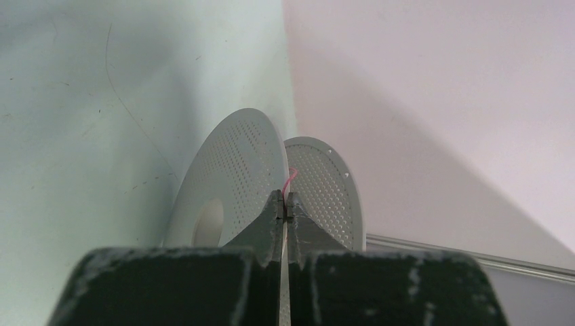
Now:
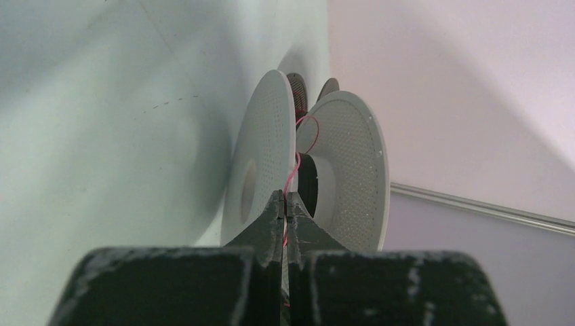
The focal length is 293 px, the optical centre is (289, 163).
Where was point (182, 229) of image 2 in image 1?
hidden
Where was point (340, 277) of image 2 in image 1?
on the gripper
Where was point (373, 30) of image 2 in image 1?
[333, 100]
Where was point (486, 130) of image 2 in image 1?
[443, 182]
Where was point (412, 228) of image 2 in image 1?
hidden
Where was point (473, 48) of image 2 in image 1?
[419, 114]
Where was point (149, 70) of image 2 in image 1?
[131, 158]
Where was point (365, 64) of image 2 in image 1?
[329, 127]
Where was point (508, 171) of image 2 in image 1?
[469, 218]
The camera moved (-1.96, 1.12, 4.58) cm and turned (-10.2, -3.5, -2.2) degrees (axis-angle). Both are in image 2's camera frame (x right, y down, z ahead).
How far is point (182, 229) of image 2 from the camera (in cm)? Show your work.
Same point in image 1: hidden, so can't triangulate
Estimated depth ~ 26.9 cm
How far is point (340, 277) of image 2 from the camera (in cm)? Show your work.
Same point in image 1: it moves with the camera, so can't triangulate
Estimated depth ~ 3.3 cm
